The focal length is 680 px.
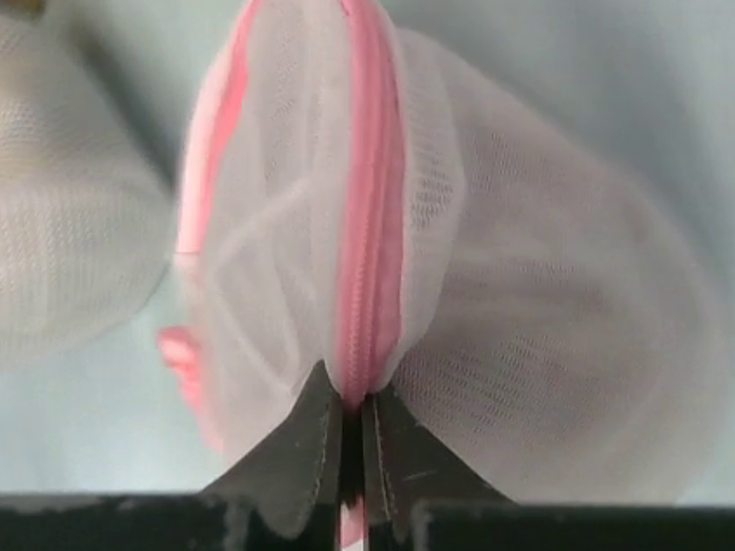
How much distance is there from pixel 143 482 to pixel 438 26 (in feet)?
1.080

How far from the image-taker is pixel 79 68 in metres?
0.352

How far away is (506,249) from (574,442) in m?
0.052

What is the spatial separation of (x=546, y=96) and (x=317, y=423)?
0.167 metres

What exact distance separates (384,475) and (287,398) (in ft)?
0.275

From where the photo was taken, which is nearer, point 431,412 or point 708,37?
point 431,412

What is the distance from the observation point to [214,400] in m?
0.215

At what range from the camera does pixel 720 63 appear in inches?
7.81

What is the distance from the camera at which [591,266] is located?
0.192 meters

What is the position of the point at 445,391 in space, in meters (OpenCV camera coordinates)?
(0.017, 0.025, 0.147)

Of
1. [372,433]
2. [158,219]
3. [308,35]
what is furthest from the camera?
[158,219]

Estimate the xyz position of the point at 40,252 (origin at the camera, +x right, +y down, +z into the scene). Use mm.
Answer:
(-139, -10, 287)

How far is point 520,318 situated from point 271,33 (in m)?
0.106

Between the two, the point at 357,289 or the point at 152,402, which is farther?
the point at 152,402

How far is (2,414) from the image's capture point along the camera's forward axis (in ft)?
1.777

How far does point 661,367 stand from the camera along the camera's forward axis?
19.7 centimetres

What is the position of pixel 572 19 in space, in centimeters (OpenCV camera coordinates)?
(6.6, -8.3, 22.2)

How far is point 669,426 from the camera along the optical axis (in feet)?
0.666

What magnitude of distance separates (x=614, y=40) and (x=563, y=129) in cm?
3.1

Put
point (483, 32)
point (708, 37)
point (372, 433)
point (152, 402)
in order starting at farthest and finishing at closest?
point (152, 402)
point (483, 32)
point (708, 37)
point (372, 433)

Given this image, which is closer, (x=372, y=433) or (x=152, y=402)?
(x=372, y=433)

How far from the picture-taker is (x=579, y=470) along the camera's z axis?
175mm

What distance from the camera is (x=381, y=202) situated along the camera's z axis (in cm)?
12.0
